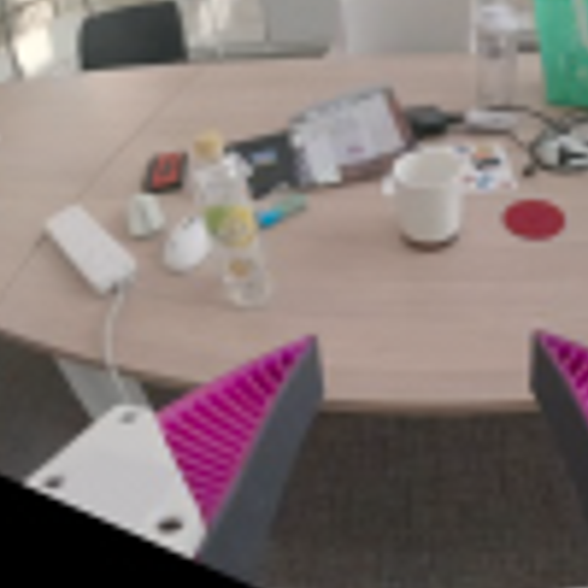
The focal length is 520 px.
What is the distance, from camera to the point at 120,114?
3.854 feet

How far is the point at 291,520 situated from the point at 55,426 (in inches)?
34.42

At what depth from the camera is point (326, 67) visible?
1.187 meters

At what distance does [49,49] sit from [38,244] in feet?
13.841

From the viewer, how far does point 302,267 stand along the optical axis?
0.680 metres

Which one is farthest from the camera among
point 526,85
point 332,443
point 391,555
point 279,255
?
point 332,443

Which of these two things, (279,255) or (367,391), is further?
(279,255)

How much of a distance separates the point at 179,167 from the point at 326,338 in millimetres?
471

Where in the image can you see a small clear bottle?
(244,208)

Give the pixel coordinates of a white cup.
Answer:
(432,196)

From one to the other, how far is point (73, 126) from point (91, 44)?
80.7 centimetres

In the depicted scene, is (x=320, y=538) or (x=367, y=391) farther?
(x=320, y=538)

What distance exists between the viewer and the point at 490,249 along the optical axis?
0.631 metres

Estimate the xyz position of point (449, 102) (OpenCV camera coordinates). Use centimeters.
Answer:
(30.8, -38.0, 94.5)

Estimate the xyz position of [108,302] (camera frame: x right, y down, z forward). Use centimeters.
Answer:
(-25.9, 2.7, 68.7)

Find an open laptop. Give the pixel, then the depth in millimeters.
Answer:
(343, 138), 867 millimeters

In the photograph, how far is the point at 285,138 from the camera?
3.030ft

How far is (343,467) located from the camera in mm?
1265

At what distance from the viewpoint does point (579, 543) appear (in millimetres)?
954

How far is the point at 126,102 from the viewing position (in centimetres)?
122.7
